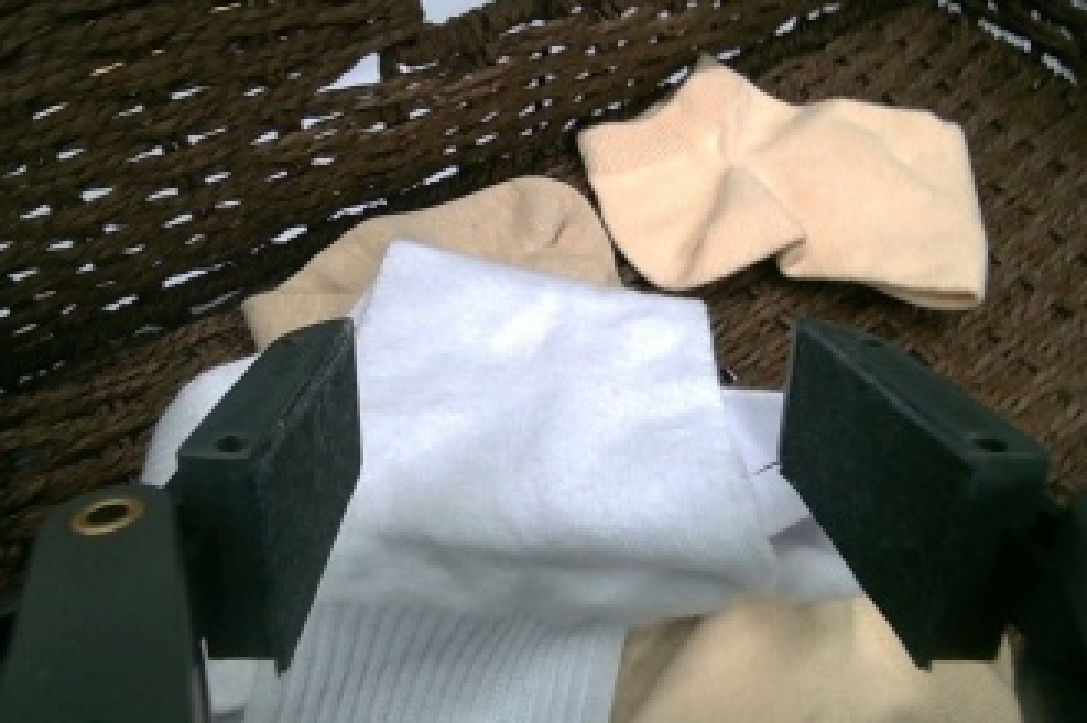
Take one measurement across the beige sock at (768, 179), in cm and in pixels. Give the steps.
Actual size ~ 11.6 cm
Endpoints: (590, 166), (973, 194)
Size in pixels = sqrt((973 - 590)**2 + (194 - 166)**2) = 384 px
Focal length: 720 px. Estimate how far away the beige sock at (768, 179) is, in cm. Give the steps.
Depth = focal length * actual size / size in pixels = 720 * 11.6 / 384 = 21.8 cm
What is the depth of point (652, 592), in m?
0.127
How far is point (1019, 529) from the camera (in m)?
0.066
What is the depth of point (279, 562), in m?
0.071
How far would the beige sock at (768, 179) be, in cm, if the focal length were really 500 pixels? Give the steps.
Depth = focal length * actual size / size in pixels = 500 * 11.6 / 384 = 15.1 cm
